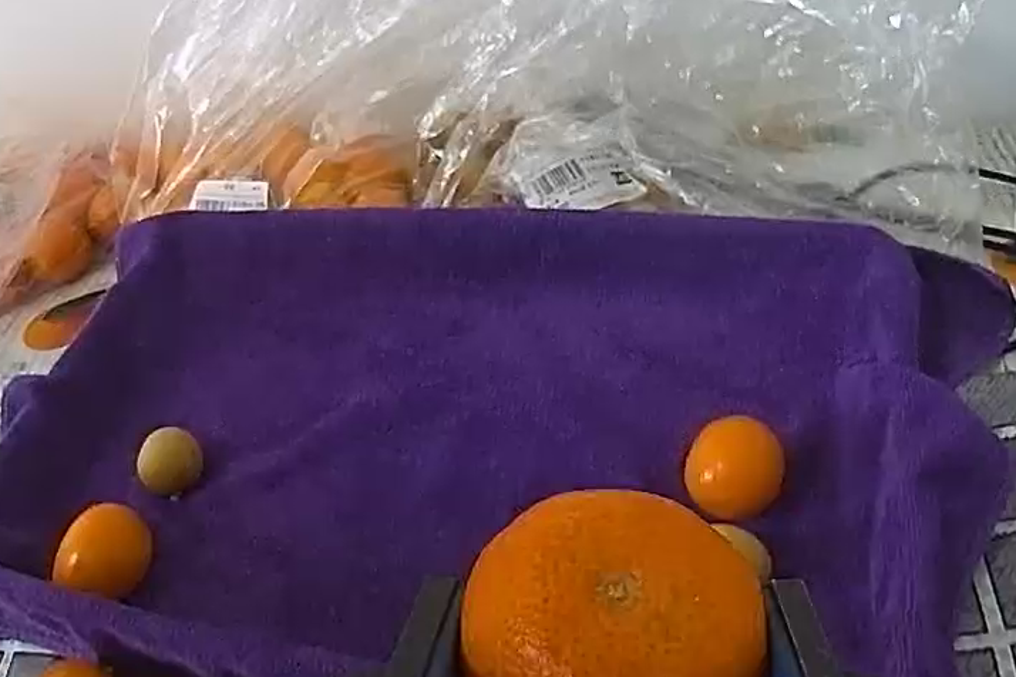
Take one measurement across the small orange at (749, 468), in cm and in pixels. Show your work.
True span ~ 3.0 cm
Endpoints: (685, 468), (784, 468)
Span in the image = 784 - 685 = 99 px
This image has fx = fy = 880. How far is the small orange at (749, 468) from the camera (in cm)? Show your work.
Depth = focal length * true span / span in the image = 880 * 3.0 / 99 = 26.7 cm
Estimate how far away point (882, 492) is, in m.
0.250
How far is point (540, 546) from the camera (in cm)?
10.4
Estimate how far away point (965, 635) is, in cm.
23.9
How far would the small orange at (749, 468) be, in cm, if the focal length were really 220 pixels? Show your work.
Depth = focal length * true span / span in the image = 220 * 3.0 / 99 = 6.7 cm
